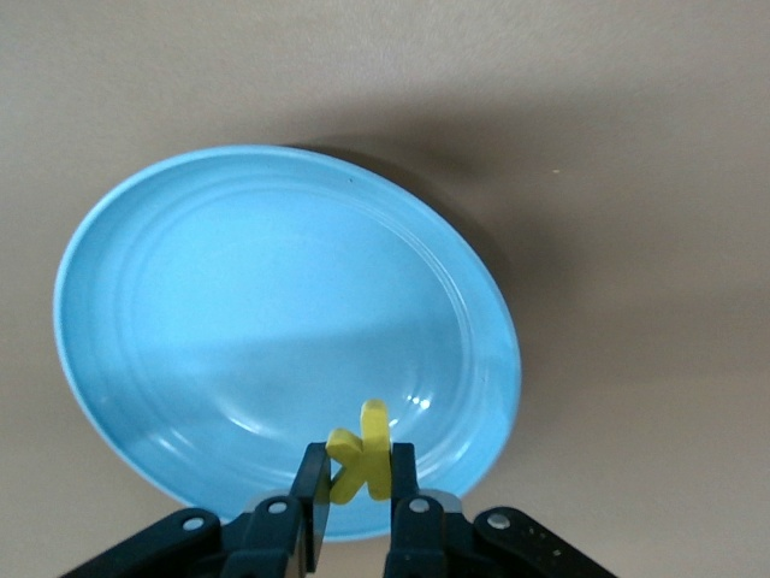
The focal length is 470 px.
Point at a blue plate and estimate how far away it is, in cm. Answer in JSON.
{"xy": [249, 292], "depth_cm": 20.1}
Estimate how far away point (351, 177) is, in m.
0.160
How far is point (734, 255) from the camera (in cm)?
18.6
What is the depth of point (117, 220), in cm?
17.9
